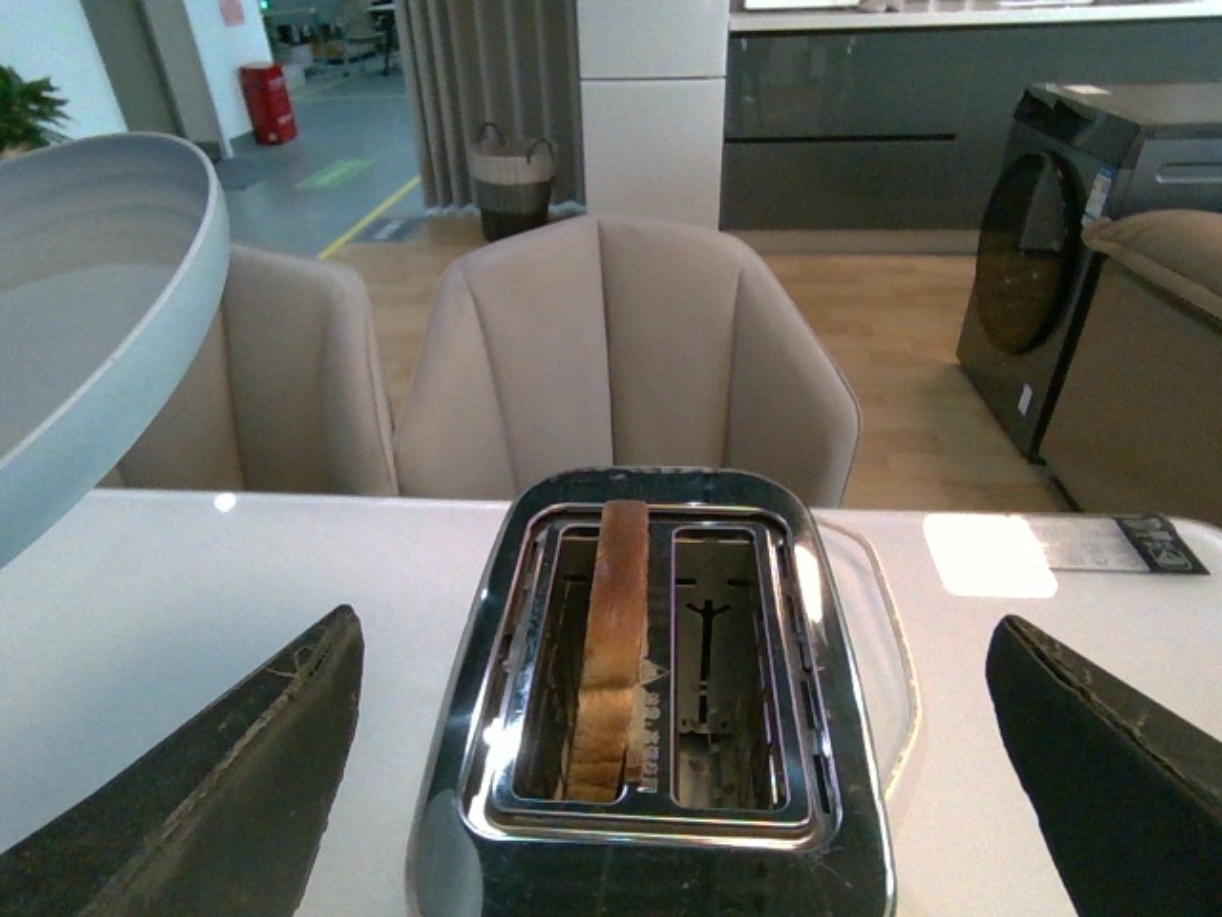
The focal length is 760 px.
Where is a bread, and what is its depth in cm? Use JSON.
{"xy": [611, 640], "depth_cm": 25.0}
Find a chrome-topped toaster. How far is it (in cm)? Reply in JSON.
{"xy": [659, 841], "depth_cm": 22.8}
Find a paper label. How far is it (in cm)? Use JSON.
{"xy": [1137, 545], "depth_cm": 63.5}
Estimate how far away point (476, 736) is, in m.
0.266
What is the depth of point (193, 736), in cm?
7.3
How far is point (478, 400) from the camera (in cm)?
82.3
